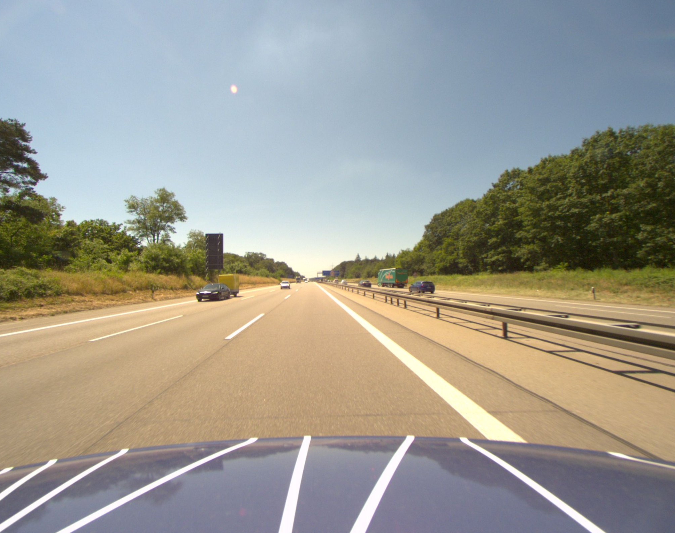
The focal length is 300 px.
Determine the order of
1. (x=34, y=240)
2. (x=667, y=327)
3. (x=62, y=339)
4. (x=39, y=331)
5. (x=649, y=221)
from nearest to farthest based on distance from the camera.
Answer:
(x=62, y=339), (x=39, y=331), (x=667, y=327), (x=34, y=240), (x=649, y=221)

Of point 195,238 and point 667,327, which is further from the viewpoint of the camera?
point 195,238

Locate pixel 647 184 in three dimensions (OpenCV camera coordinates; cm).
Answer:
(3307, -861, 3720)

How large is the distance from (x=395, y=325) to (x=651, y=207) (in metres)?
41.4

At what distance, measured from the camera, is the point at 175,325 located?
1104 cm

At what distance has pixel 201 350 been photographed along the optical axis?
7.06 metres

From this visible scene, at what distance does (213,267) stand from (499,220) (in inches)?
2246

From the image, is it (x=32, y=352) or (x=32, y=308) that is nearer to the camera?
(x=32, y=352)

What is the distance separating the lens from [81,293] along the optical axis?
18.6 m

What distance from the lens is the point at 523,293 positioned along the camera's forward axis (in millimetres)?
35759

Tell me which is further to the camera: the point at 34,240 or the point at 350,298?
the point at 34,240

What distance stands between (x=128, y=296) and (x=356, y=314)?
20.0 meters

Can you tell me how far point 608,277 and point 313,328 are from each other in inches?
1272

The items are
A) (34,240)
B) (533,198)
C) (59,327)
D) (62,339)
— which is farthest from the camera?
(533,198)

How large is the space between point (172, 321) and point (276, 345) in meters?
7.23

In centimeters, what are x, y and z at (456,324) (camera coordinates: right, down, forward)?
(394, 200, 1070)

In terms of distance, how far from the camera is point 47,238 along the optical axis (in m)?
26.2

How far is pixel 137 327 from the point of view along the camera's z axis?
1050cm

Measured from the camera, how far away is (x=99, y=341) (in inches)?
318

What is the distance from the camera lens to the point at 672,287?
24304 millimetres

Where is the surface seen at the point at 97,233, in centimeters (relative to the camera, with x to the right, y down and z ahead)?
(-3655, -501, 4295)

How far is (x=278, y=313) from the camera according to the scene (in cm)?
1456

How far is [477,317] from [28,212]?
108 ft
